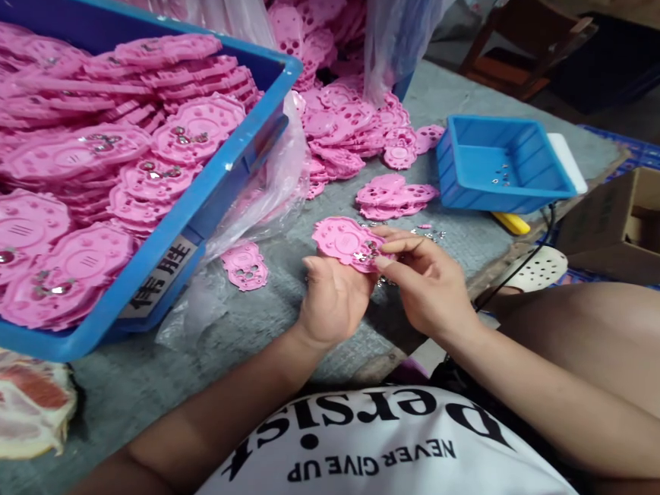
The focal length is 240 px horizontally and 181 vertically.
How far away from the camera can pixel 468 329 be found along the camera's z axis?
0.196 m

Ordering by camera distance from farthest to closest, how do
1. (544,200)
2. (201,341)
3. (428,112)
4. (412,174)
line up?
(428,112)
(412,174)
(544,200)
(201,341)

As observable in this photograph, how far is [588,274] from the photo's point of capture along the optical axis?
631mm

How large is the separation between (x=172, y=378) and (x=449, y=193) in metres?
0.455

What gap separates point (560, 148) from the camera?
0.393 metres

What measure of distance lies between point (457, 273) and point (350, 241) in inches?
3.97

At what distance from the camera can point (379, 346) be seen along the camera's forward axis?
28.2cm

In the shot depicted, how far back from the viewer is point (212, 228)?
0.272 meters

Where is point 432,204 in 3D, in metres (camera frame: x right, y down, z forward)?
(0.153, -0.084, 0.372)

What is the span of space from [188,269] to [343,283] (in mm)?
168

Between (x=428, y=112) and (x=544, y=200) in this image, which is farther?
(x=428, y=112)

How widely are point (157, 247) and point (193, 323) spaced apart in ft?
0.398

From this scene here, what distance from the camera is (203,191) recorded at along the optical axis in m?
0.197

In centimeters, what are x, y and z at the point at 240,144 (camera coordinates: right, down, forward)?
(-8.2, -12.2, 21.7)

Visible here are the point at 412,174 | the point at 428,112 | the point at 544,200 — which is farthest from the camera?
the point at 428,112

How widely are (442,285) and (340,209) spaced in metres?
0.219

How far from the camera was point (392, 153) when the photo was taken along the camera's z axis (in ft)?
1.331

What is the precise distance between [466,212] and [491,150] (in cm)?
15.5

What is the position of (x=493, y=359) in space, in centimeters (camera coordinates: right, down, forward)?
(13.2, 12.0, 19.6)

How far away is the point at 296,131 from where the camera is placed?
1.146 ft

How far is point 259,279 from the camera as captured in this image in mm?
310

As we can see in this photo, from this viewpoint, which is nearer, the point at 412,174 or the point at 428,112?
the point at 412,174
